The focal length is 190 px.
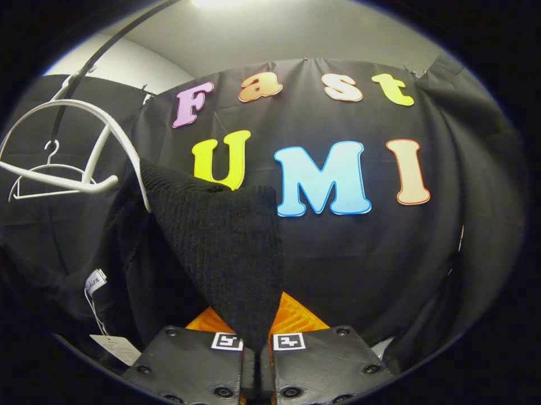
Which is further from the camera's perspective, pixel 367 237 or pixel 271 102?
pixel 271 102

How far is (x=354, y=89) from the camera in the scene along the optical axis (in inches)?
24.01

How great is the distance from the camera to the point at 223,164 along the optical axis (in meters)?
0.704

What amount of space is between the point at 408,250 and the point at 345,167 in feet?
1.423

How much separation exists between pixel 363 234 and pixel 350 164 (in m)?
0.282

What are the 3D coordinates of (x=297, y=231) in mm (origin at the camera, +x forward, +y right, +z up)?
(600, 94, -111)

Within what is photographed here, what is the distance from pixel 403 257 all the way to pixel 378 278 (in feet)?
0.435

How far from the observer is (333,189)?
0.593m

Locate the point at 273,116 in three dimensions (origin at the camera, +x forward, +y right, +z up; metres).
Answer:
(0.680, 0.019, 0.410)

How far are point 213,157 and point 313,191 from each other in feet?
1.436

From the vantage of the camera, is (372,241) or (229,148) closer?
(372,241)

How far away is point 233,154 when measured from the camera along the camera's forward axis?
69.6cm

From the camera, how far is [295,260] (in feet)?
1.931

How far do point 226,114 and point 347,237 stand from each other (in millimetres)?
787

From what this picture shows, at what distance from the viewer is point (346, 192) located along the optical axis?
58.0 centimetres

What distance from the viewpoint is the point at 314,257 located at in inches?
22.71

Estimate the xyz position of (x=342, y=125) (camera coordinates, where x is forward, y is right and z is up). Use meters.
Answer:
(0.609, 0.289, 0.345)

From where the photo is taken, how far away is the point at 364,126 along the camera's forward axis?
0.588 m

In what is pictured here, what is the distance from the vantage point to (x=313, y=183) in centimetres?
60.9

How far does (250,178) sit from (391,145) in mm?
581

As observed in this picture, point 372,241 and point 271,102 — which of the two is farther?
point 271,102
